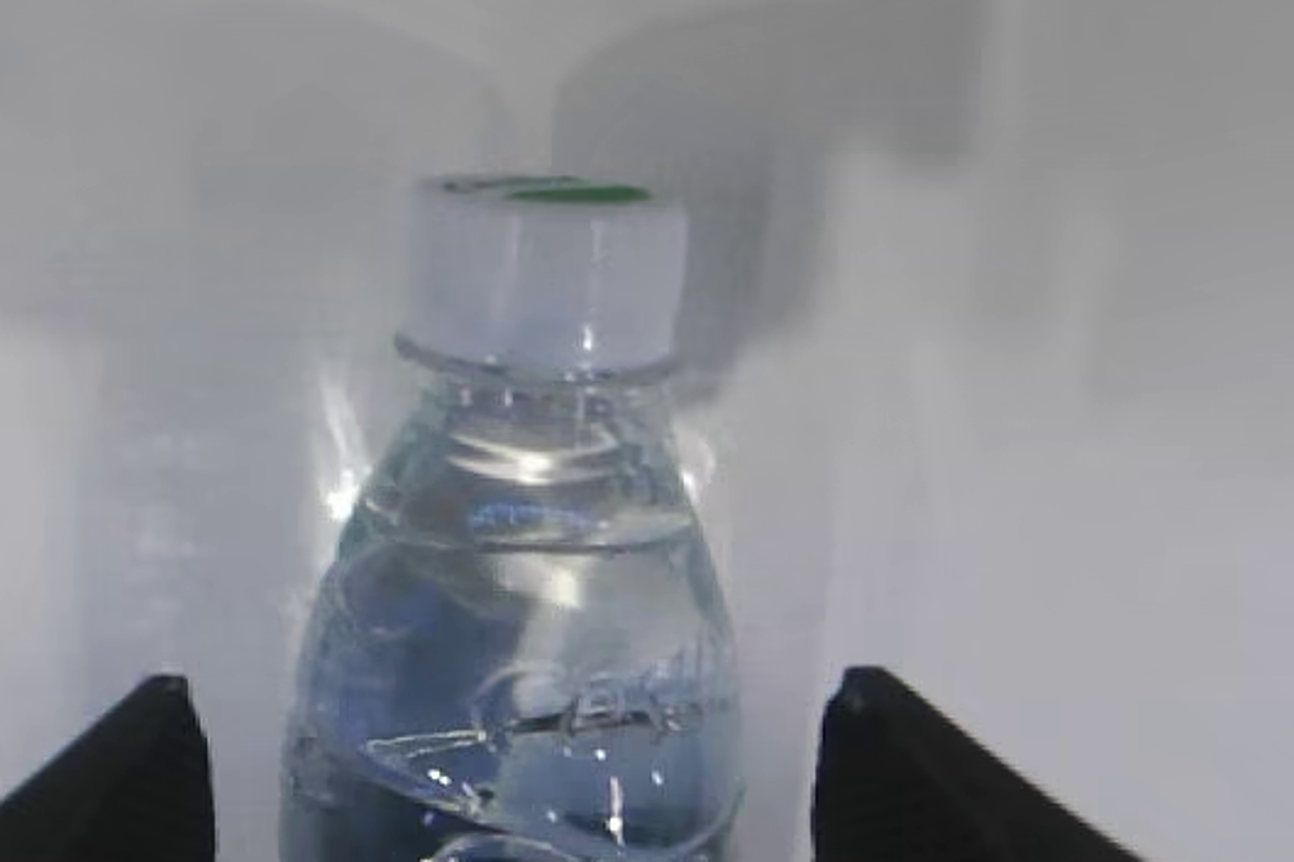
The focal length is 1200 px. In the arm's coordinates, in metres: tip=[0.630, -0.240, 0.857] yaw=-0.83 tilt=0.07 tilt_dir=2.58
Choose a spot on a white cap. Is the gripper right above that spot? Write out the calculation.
White cap: at (543, 272)
Going straight down, the gripper lands at: (521, 516)
Offset right in the image ≈ 0.002 m
Offset up in the image ≈ 0.027 m
Image right, in the arm's axes = (cos(yaw), sin(yaw)) = (cos(-0.83), sin(-0.83)) = (0.675, -0.738)
Image up, in the arm's axes = (-sin(yaw), cos(yaw)) = (0.738, 0.675)
Move = offset right × image right + offset up × image up = 0.002 × (0.675, -0.738) + 0.027 × (0.738, 0.675) = (0.021, 0.017) m
Goal = tip + move = (0.630, -0.240) + (0.021, 0.017) = (0.651, -0.223) m
Distance to move = √(0.021² + 0.017²) = 0.027 m
Lined up (within 0.02 m)? 0.027 ≥ 0.02, so no
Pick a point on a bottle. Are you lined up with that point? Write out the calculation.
Bottle: at (516, 777)
Going straight down, the gripper lands at: (521, 516)
Offset right in the image ≈ 0.001 m
Offset up in the image ≈ -0.014 m
Image right, in the arm's axes = (cos(yaw), sin(yaw)) = (cos(-0.83), sin(-0.83)) = (0.675, -0.738)
Image up, in the arm's axes = (-sin(yaw), cos(yaw)) = (0.738, 0.675)
Move = offset right × image right + offset up × image up = 0.001 × (0.675, -0.738) + (-0.014) × (0.738, 0.675) = (-0.010, -0.010) m
Goal = tip + move = (0.630, -0.240) + (-0.010, -0.010) = (0.620, -0.250) m
Distance to move = √((-0.010)² + (-0.010)²) = 0.014 m
Lined up (within 0.02 m)? 0.014 < 0.02, so yes
